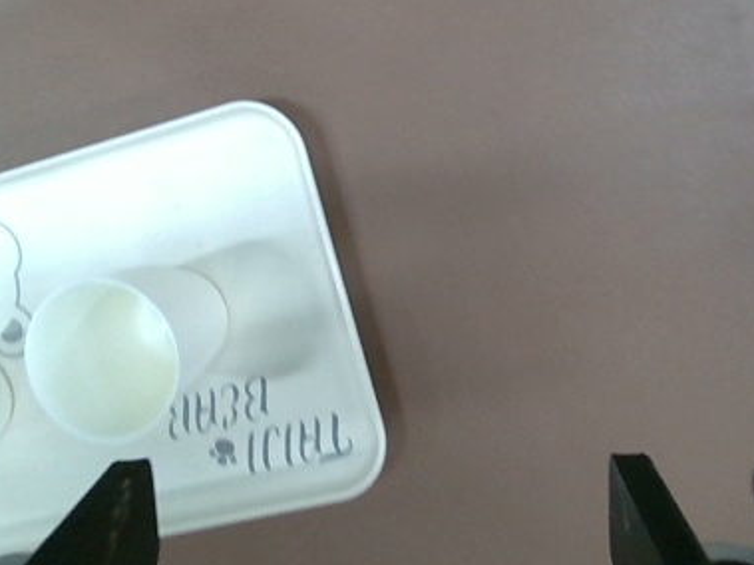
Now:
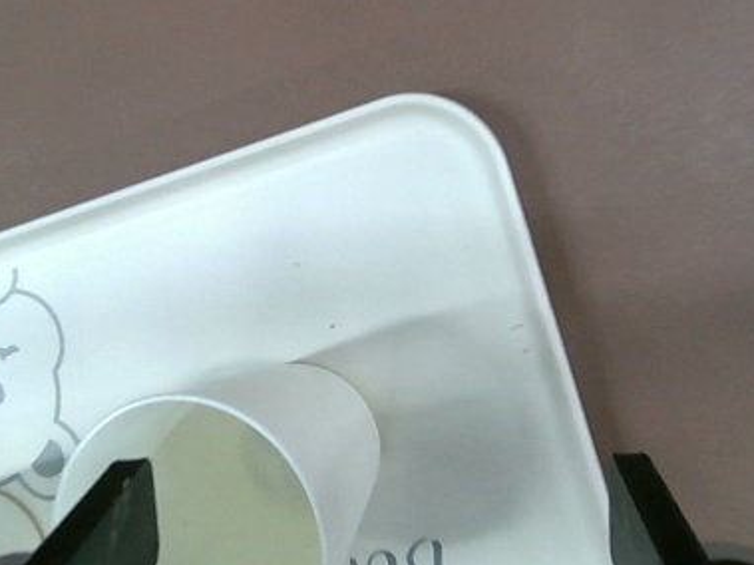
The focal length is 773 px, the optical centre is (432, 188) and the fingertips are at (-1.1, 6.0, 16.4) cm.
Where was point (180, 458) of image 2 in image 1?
[97, 321]
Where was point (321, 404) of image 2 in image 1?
[190, 293]
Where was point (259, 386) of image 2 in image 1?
[151, 280]
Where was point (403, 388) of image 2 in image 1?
[242, 283]
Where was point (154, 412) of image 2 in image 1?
[82, 293]
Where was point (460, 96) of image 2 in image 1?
[280, 103]
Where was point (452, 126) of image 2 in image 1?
[273, 122]
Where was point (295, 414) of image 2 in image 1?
[173, 298]
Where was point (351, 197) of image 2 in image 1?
[210, 165]
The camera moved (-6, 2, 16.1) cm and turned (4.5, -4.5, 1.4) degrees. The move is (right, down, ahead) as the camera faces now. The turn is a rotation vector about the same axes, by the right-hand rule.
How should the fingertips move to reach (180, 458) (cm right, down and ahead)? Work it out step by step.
In image 1: (97, 321)
Lens distortion: small
With the camera's turn undone = (97, 321) rotated by (-4.5, 4.5, -1.4) degrees = (166, 387)
Shift in y = 387 - 458 = -71 px
Pixels from centre = 387 - 188 = 199 px
Depth = (focal length * move down - pixels from centre * move ahead) / shift = (773 * 2 - 199 * 16.1) / (-71) = (1546 - 3203.9) / (-71) = -1657.9 / (-71) = 23.4 cm
Right of the camera = (x - centre x) * depth / focal length = (180 - 432) * 23.4 / 773 = -7.6 cm
Down from the camera = (y - centre y) * depth / focal length = (458 - 188) * 23.4 / 773 = 8.2 cm
From the fingertips = (right, down, depth) - fingertips = (-7.6, 8.2, 23.4) - (-1.1, 6.0, 16.4) = (-6.5, 2.2, 7.0) cm
Between the fingers? no
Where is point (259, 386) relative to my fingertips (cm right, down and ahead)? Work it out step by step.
In image 1: (151, 280)
Lens distortion: too large to triangulate
Depth ≈ 22.9 cm
Right of the camera = (x - centre x) * depth / focal length = (259 - 432) * 22.9 / 773 = -5.1 cm
Down from the camera = (y - centre y) * depth / focal length = (386 - 188) * 22.9 / 773 = 5.9 cm
From the fingertips = (right, down, depth) - fingertips = (-5.1, 5.9, 22.9) - (-1.1, 6.0, 16.4) = (-4.0, -0.1, 6.5) cm
Between the fingers? no
